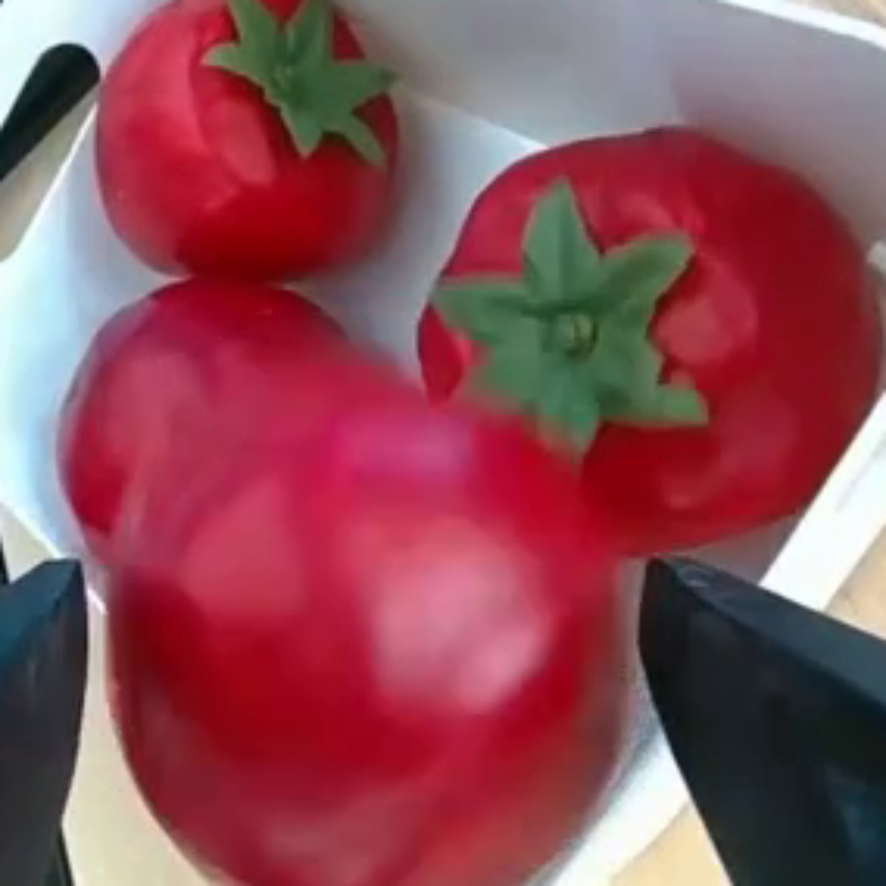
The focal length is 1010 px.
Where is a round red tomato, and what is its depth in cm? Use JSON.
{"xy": [248, 113], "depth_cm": 19.5}
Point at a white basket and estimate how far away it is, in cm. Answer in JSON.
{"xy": [850, 101], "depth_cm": 11.8}
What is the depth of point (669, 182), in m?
0.135
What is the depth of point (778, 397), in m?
0.126
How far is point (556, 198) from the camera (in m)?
0.138
